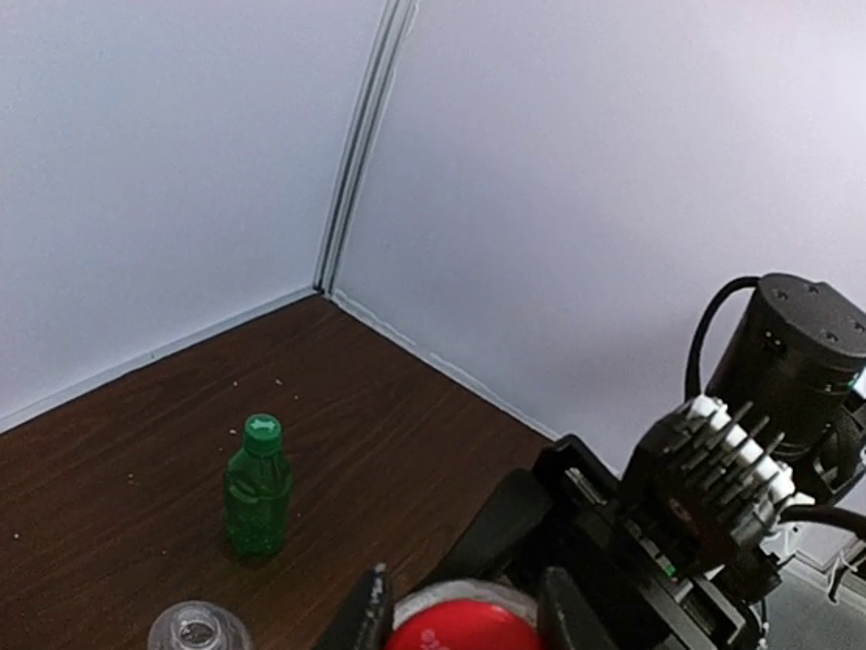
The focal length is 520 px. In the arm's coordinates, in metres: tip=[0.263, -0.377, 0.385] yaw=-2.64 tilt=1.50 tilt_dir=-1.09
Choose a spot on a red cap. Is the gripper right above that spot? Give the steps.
Red cap: at (464, 639)
Spot straight below the gripper: below the image
Offset right in the image ≈ -0.002 m
Offset up in the image ≈ -0.015 m (as if seen from straight overhead; perspective puts the point's pixel above the landing spot)
Image right, in the arm's axes = (cos(yaw), sin(yaw)) = (cos(-2.64), sin(-2.64)) = (-0.877, -0.481)
Image up, in the arm's axes = (-sin(yaw), cos(yaw)) = (0.481, -0.877)
Move = offset right × image right + offset up × image up = -0.002 × (-0.877, -0.481) + (-0.015) × (0.481, -0.877) = (-0.005, 0.014) m
New position = tip + move = (0.263, -0.377) + (-0.005, 0.014) = (0.258, -0.363) m
Distance to move = √((-0.005)² + 0.014²) = 0.015 m
Lined up (within 0.02 m)? 0.015 < 0.02, so yes
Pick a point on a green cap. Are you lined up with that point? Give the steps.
Green cap: at (264, 430)
Spot straight below the gripper: below the image
Offset right in the image ≈ -0.099 m
Offset up in the image ≈ 0.238 m
Image right, in the arm's axes = (cos(yaw), sin(yaw)) = (cos(-2.64), sin(-2.64)) = (-0.877, -0.481)
Image up, in the arm's axes = (-sin(yaw), cos(yaw)) = (0.481, -0.877)
Move = offset right × image right + offset up × image up = -0.099 × (-0.877, -0.481) + 0.238 × (0.481, -0.877) = (0.201, -0.161) m
New position = tip + move = (0.263, -0.377) + (0.201, -0.161) = (0.464, -0.538) m
Distance to move = √(0.201² + (-0.161)²) = 0.258 m
Lined up (within 0.02 m)? 0.258 ≥ 0.02, so no
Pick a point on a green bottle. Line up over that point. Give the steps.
Green bottle: at (256, 477)
Spot straight below the gripper: below the image
Offset right in the image ≈ -0.100 m
Offset up in the image ≈ 0.226 m
Image right, in the arm's axes = (cos(yaw), sin(yaw)) = (cos(-2.64), sin(-2.64)) = (-0.877, -0.481)
Image up, in the arm's axes = (-sin(yaw), cos(yaw)) = (0.481, -0.877)
Move = offset right × image right + offset up × image up = -0.100 × (-0.877, -0.481) + 0.226 × (0.481, -0.877) = (0.196, -0.150) m
New position = tip + move = (0.263, -0.377) + (0.196, -0.150) = (0.459, -0.527) m
Distance to move = √(0.196² + (-0.150)²) = 0.247 m
Already lined up (within 0.02 m)? 0.247 ≥ 0.02, so no
